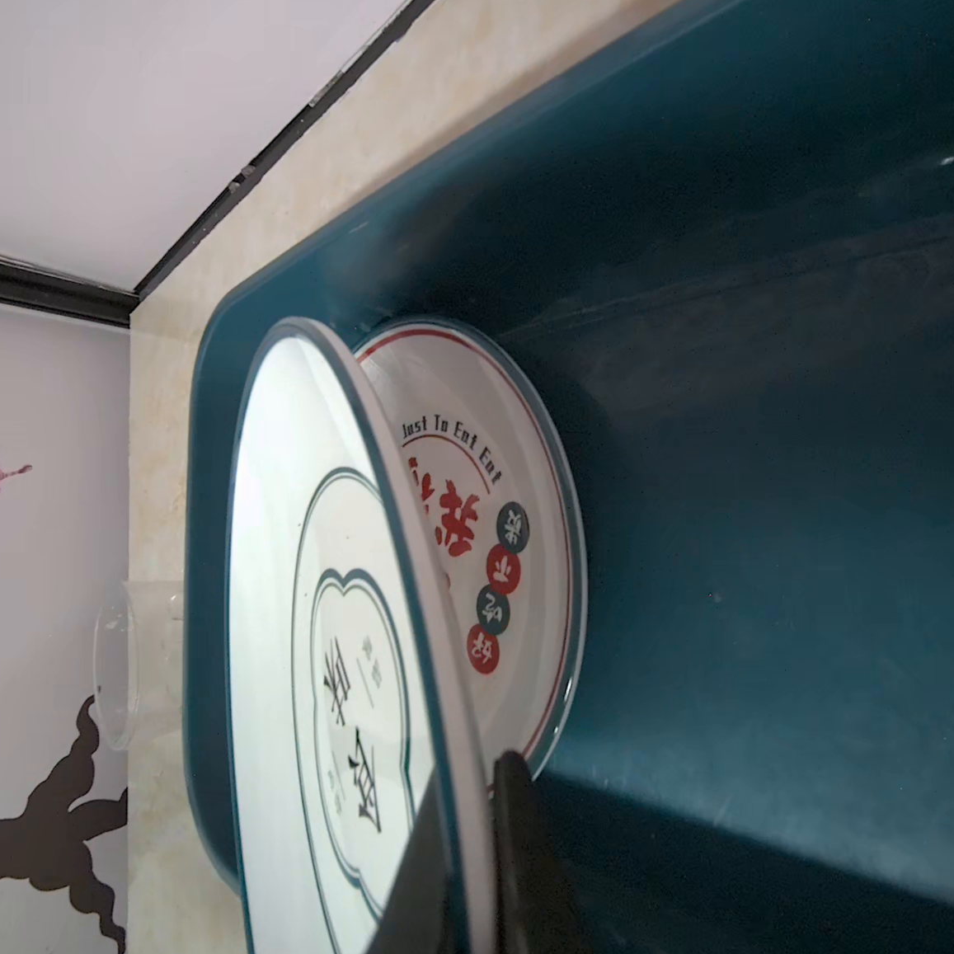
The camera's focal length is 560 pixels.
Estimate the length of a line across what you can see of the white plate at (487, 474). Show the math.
Actual size ≈ 14.9 cm
Edge pixels: (434, 319), (560, 728)
Size in pixels = √((560 − 434)² + (728 − 319)²) = 428 px
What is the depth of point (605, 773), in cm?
19.6
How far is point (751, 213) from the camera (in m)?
0.165
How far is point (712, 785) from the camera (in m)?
0.171
